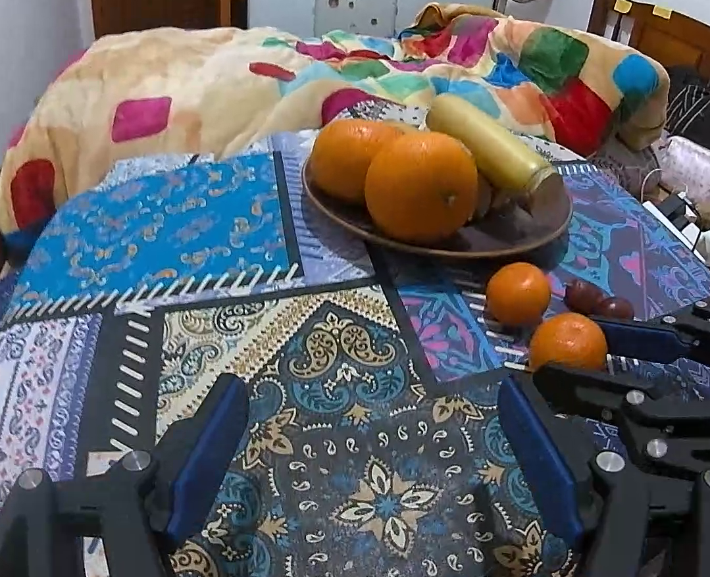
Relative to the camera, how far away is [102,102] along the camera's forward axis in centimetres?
49.5

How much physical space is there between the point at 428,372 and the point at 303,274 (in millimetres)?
90

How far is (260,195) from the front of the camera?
28.8 cm

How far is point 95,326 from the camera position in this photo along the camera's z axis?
19.0 centimetres

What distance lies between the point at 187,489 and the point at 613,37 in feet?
6.259

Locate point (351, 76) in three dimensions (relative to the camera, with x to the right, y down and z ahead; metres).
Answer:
(-0.009, -0.375, 0.649)

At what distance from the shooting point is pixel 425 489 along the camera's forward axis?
5.37 inches

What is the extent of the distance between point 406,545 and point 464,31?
1073 millimetres

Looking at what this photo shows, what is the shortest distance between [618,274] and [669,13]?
151.2 centimetres

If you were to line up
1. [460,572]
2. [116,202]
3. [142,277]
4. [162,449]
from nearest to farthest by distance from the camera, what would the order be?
[162,449] → [460,572] → [142,277] → [116,202]

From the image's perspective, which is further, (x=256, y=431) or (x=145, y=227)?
(x=145, y=227)

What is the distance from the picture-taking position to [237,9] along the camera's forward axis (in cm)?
163.4

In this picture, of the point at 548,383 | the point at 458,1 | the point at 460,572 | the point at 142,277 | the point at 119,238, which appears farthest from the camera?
the point at 458,1

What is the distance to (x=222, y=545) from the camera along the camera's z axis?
116mm

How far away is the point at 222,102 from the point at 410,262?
427mm

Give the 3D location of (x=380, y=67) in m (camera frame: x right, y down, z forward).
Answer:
(0.043, -0.410, 0.673)

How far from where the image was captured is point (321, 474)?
5.56 inches

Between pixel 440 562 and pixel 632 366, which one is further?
pixel 632 366

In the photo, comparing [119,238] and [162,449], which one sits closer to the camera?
[162,449]

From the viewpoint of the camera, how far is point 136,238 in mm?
248

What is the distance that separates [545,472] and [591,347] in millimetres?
97

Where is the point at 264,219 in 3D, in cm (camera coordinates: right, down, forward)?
(-6.2, -4.6, 26.6)

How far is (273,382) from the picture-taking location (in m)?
0.173
